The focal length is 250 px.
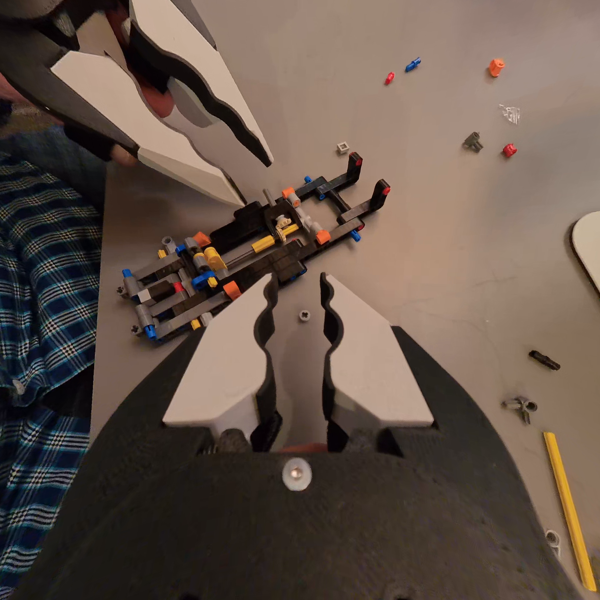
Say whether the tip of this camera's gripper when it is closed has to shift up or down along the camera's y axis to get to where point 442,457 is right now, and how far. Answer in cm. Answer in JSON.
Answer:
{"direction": "down", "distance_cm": 5.0}

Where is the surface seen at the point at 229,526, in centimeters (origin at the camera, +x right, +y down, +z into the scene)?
(-1.2, 3.8, 4.3)

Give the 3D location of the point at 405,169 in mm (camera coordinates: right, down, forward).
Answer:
(90, -112, 215)

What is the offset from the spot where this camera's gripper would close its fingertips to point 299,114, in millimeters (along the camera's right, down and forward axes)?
(-1, -159, 83)

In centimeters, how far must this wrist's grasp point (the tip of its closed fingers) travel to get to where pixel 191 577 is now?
12.9

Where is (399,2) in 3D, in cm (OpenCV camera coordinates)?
(11.1, -33.4, 28.3)

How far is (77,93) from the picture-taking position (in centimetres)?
11.8

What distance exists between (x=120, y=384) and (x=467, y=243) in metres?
0.27

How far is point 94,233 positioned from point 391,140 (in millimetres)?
272

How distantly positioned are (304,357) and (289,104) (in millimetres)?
235

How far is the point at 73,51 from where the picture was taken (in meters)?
0.12

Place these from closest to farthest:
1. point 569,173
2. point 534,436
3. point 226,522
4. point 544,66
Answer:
point 226,522 → point 534,436 → point 569,173 → point 544,66

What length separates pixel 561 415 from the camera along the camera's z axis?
0.510 ft

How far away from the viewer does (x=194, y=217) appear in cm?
20.3

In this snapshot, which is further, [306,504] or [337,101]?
[337,101]

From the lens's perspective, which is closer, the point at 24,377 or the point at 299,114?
the point at 24,377

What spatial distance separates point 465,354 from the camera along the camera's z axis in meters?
0.17

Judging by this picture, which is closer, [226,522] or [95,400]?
[226,522]

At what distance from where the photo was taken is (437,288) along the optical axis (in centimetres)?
18.2

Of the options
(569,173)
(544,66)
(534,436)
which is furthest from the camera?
(544,66)

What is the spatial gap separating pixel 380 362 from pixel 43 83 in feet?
0.60

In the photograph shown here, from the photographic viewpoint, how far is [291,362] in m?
0.17

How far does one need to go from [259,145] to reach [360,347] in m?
0.15

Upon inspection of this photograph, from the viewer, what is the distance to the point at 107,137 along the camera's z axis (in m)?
0.13

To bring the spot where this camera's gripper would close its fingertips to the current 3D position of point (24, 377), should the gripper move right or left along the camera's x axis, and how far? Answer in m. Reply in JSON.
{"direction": "left", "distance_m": 0.173}

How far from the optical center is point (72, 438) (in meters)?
0.17

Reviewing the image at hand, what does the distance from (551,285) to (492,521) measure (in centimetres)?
20.5
